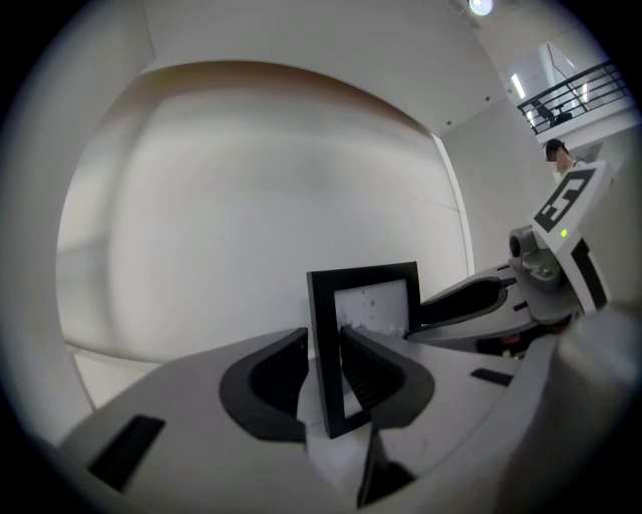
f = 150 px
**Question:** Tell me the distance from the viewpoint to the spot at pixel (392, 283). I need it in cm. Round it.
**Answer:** 13

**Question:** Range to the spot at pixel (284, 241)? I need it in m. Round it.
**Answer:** 0.18

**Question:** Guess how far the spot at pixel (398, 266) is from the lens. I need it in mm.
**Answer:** 134

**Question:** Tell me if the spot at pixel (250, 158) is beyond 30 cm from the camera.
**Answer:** no

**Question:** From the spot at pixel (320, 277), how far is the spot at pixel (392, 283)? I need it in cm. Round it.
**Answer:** 7

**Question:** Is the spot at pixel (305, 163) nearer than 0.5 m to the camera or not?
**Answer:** yes

